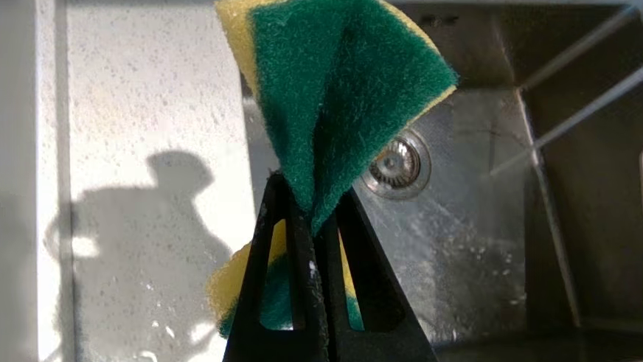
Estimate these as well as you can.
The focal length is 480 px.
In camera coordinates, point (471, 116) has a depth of 74.4 centimetres.
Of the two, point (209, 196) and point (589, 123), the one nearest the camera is point (209, 196).
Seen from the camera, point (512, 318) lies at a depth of 67.2 centimetres.
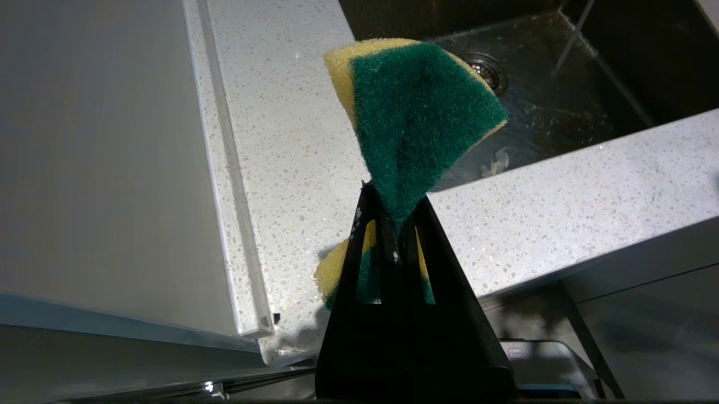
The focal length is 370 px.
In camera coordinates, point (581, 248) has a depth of 29.2 centimetres.
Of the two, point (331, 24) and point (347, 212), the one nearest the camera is point (347, 212).
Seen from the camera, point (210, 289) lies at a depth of 23.1 centimetres.
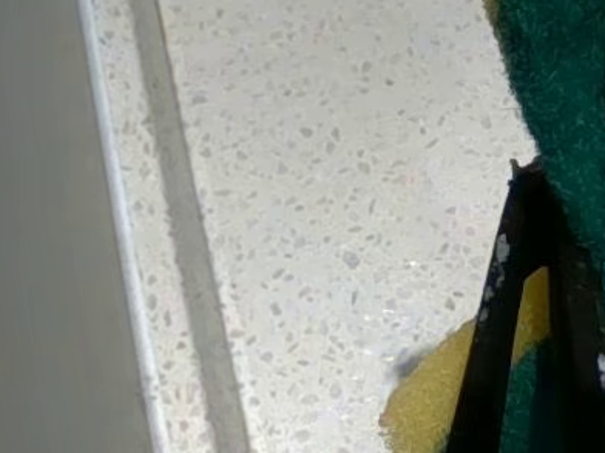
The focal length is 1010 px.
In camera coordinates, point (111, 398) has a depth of 25.8 centimetres.
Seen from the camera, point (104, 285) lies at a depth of 27.6 centimetres.
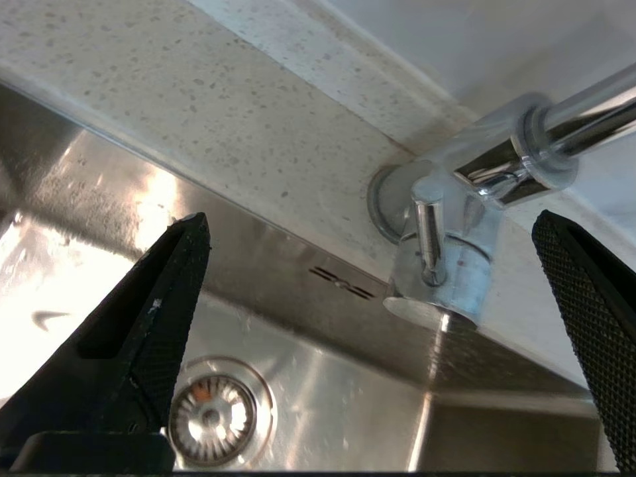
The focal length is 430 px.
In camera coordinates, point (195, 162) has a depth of 24.6 centimetres.
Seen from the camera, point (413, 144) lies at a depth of 31.9 centimetres.
